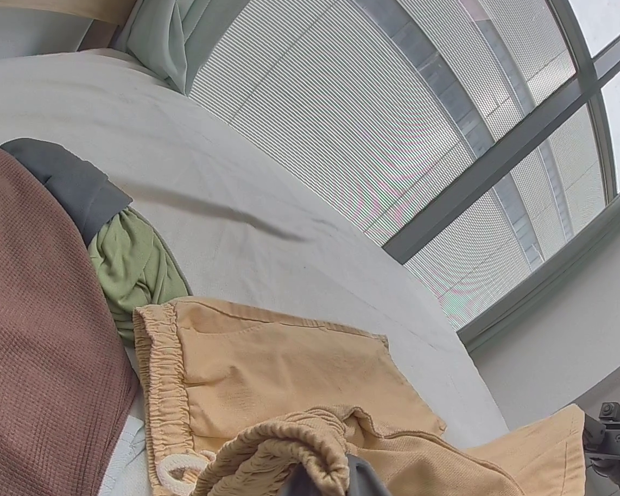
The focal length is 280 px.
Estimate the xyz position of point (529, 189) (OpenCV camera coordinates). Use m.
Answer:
(1.223, -0.394, 1.352)

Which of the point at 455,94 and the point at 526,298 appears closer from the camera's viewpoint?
the point at 455,94

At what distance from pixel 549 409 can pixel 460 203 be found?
4.764 feet

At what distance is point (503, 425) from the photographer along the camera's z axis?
801 mm

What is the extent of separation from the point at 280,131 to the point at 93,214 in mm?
1026

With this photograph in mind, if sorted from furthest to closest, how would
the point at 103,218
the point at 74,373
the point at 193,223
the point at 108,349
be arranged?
the point at 193,223, the point at 103,218, the point at 108,349, the point at 74,373

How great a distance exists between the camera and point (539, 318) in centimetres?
156.5

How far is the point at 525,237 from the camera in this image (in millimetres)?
1508

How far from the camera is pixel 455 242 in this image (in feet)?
4.913

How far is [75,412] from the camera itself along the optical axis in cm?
12.1

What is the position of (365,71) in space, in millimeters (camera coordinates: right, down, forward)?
(210, -722, 1065)

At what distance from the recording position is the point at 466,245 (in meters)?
1.510

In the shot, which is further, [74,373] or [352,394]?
[352,394]

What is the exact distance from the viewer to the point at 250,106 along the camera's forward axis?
3.505ft

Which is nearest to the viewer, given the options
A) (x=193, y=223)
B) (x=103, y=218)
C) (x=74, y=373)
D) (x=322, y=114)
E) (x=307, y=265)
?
(x=74, y=373)

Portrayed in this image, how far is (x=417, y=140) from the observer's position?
1.252 meters

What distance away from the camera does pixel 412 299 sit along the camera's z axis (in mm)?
1059

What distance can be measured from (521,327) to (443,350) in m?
1.306

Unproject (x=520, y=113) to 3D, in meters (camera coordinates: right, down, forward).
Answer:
(1.072, -0.768, 1.222)

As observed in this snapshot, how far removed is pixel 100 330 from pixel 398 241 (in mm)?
1488

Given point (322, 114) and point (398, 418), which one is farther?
point (322, 114)

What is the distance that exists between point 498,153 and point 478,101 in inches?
11.19

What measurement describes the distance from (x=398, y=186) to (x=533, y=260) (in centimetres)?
116.4
